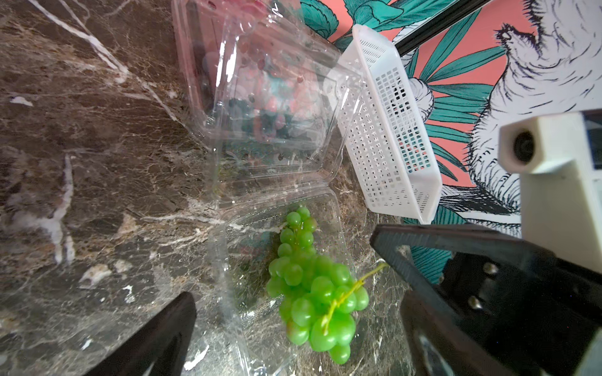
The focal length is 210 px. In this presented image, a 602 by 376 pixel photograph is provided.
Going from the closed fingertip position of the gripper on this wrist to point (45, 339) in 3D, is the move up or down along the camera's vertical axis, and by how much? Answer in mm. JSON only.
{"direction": "down", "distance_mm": 39}

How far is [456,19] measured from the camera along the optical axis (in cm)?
53.3

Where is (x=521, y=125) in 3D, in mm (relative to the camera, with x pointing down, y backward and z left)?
(-32, -126, -135)

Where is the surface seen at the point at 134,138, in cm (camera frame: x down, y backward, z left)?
(-3.5, -18.4, 14.0)

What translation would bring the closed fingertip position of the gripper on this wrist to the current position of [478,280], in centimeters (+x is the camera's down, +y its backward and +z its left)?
(0.1, -2.2, -10.2)

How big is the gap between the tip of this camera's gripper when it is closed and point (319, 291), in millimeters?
82

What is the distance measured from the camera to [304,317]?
164 millimetres

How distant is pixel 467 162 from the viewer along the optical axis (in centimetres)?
53.6

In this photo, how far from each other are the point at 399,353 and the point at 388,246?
408 mm

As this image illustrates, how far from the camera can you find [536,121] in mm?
117

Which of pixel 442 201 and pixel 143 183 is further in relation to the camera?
pixel 442 201

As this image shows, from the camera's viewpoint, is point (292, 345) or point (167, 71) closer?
point (167, 71)

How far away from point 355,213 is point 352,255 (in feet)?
0.25

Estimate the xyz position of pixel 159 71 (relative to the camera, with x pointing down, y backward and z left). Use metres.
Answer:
(-0.104, -0.212, 0.137)

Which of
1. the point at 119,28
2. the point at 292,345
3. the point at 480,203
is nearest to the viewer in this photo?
the point at 119,28

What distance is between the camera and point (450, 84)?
55.6 cm

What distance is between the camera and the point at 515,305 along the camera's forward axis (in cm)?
10.8

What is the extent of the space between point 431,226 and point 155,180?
219mm

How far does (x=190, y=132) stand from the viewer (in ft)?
0.72

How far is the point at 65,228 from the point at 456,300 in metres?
0.25

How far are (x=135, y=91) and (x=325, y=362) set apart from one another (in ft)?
1.19

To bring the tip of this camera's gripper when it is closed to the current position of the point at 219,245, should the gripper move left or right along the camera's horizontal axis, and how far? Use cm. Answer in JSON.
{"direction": "left", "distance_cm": 7.7}

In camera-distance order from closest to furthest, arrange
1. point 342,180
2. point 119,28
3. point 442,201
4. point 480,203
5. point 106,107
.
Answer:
point 106,107 → point 119,28 → point 342,180 → point 480,203 → point 442,201

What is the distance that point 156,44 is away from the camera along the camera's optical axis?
0.22 meters

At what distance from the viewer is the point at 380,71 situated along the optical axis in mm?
530

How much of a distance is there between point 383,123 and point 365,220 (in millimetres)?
184

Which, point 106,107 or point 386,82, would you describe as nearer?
point 106,107
